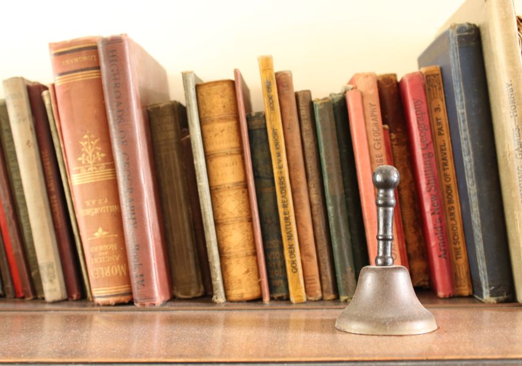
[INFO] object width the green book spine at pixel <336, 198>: 0.013 m
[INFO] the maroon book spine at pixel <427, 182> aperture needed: 0.019 m
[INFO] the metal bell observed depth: 0.616 m
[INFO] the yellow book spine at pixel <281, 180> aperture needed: 0.010 m
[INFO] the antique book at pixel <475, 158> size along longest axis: 0.212 m
